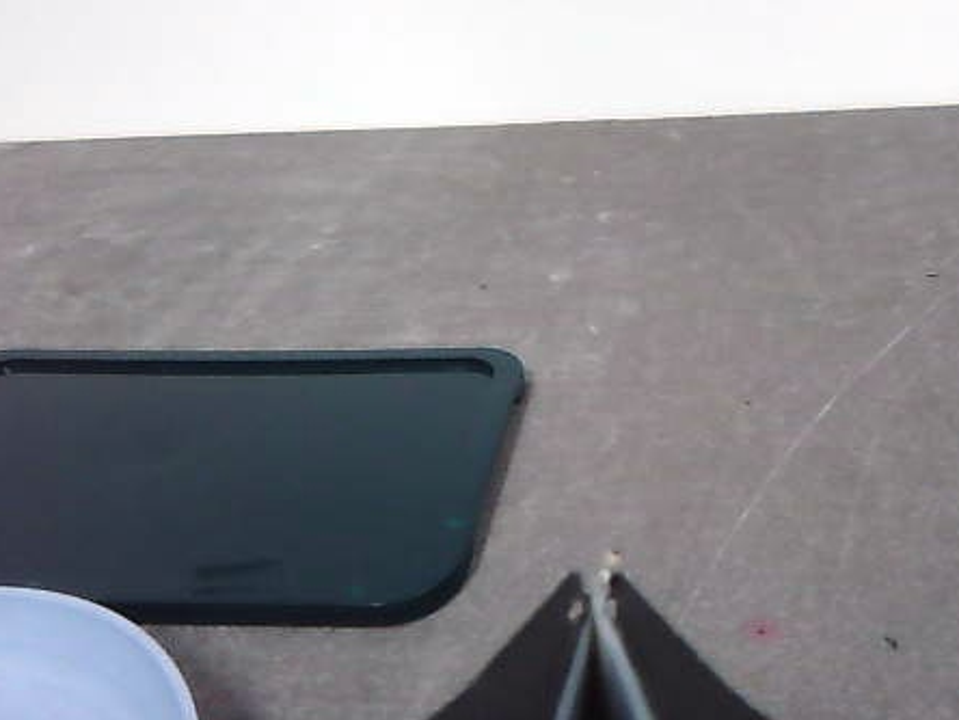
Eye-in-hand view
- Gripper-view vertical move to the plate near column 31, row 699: down
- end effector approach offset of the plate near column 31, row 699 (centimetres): 13
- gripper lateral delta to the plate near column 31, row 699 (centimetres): left: 17
